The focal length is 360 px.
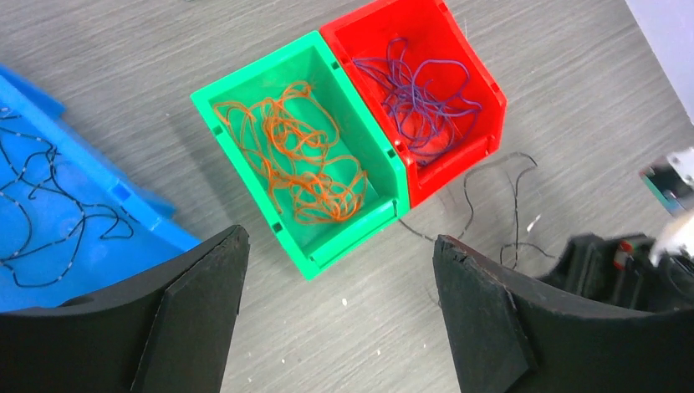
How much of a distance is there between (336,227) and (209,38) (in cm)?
23.2

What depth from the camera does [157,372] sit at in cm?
7.7

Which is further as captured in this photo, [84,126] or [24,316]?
[84,126]

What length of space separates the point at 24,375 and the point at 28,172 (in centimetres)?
36.1

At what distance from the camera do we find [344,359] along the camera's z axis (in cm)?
35.7

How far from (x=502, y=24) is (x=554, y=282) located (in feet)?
1.050

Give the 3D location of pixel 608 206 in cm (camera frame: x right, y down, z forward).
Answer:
(31.8, 1.2, 43.5)

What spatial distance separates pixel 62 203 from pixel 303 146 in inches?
8.78

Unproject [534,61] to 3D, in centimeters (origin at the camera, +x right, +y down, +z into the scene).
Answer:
(22.9, -16.5, 43.7)

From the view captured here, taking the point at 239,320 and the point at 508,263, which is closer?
the point at 239,320

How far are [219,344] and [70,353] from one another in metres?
0.067

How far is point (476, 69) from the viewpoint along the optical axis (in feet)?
1.088

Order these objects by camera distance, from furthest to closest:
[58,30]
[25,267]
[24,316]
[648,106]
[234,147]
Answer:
[648,106], [58,30], [25,267], [234,147], [24,316]

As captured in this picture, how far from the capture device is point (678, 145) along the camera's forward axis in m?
0.465

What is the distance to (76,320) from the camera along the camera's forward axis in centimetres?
5.4

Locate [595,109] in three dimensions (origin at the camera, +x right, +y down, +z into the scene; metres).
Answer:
(0.311, -0.108, 0.447)

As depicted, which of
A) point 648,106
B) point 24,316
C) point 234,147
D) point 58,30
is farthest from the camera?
point 648,106

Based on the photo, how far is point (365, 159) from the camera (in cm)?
35.0

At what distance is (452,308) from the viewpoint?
12.1 cm

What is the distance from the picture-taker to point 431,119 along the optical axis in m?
0.394

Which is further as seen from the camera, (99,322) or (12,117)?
(12,117)

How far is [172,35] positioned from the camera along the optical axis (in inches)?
14.15

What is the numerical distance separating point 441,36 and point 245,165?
8.82 inches
